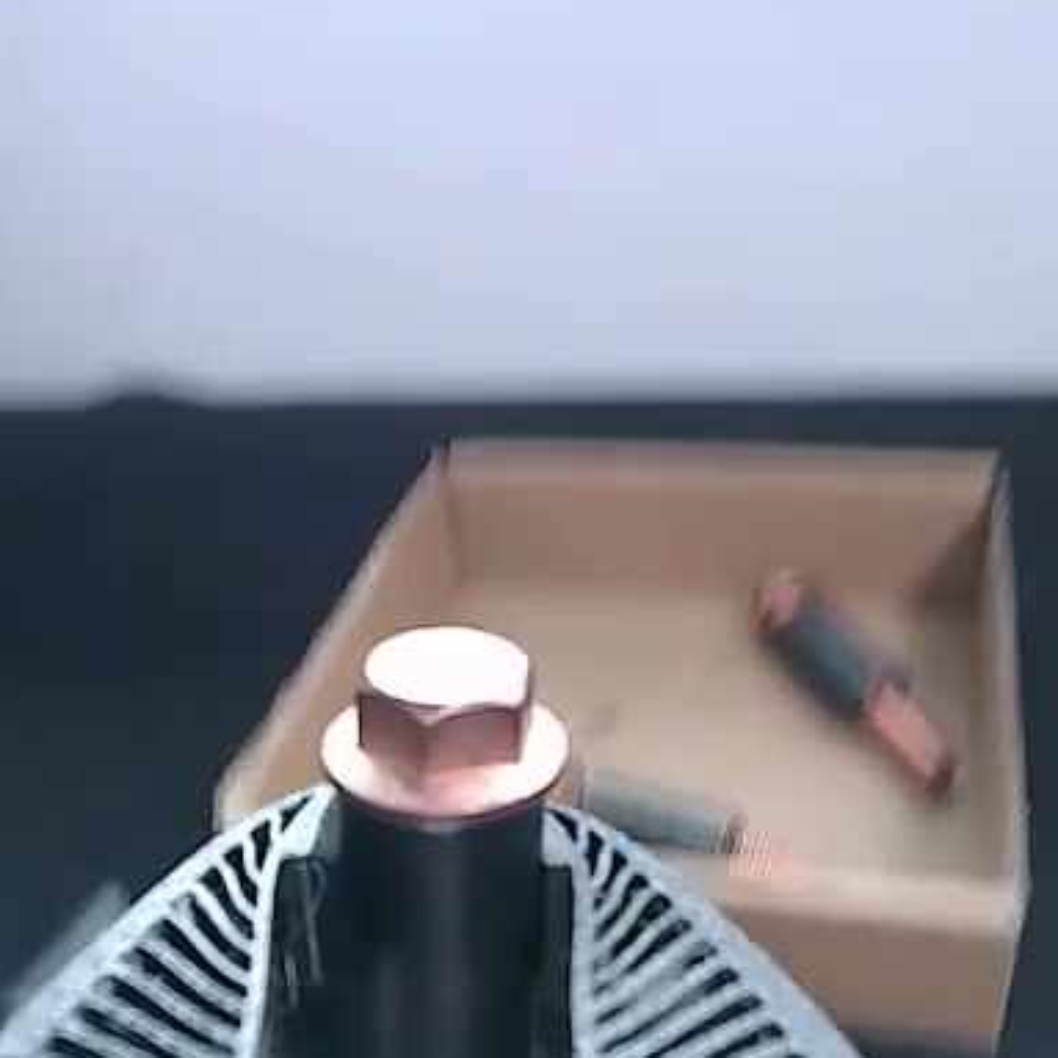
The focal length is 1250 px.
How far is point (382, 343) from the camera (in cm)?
54.2
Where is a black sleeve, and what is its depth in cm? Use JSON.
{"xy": [435, 924], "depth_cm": 11.4}
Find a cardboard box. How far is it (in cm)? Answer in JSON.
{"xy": [899, 924], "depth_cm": 23.3}
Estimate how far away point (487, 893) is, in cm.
11.3
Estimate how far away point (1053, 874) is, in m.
0.290
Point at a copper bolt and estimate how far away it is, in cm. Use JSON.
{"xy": [443, 725], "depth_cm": 10.8}
